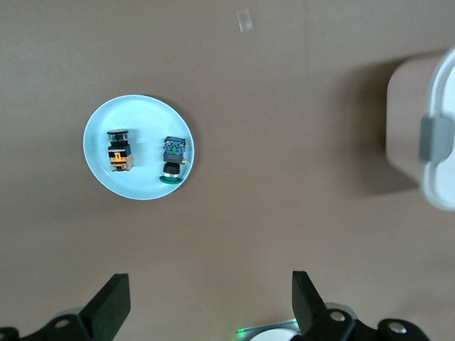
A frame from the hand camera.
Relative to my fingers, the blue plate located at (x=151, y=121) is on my left.
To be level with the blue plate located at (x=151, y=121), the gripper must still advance 31.8 centimeters.
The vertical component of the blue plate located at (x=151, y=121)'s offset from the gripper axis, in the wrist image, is 12.5 centimeters up.
